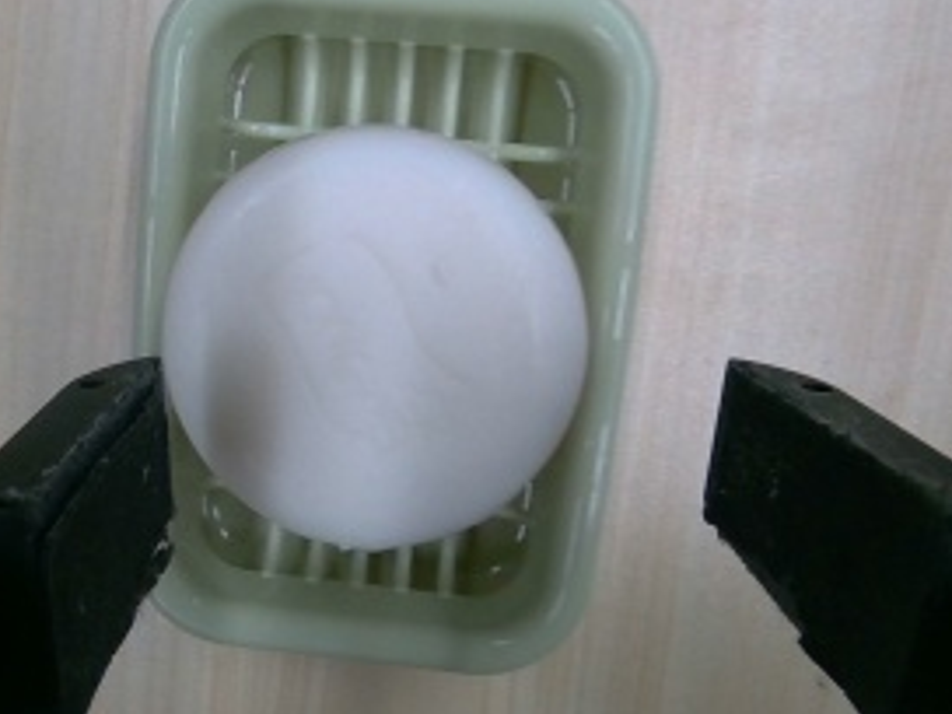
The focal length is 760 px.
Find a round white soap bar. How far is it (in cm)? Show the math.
Position in the image: (376, 306)
Edges: (226, 186), (523, 483)
Apparent span = sqrt((523 - 226)**2 + (483 - 186)**2) = 420 px
True span ~ 6.2 cm
Distance from the camera = focal length * true span / apparent span = 760 * 6.2 / 420 = 11.2 cm
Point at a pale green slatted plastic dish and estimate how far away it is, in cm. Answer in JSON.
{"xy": [316, 43], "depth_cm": 13.7}
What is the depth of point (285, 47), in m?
0.140
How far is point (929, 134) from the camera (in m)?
0.151
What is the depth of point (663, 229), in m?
0.156
